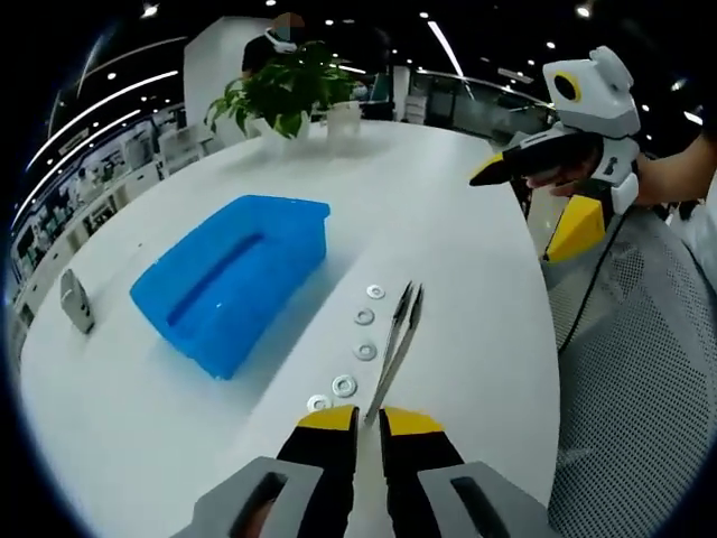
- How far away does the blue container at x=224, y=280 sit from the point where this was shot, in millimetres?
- ~204 millimetres
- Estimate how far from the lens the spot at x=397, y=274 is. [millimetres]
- ~222 millimetres
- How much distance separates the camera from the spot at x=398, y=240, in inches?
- ~10.3 inches
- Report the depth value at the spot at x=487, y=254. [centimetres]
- ~25.3 centimetres
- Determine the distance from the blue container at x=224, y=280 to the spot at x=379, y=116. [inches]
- ~69.5 inches
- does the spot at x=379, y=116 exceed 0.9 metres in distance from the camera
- yep
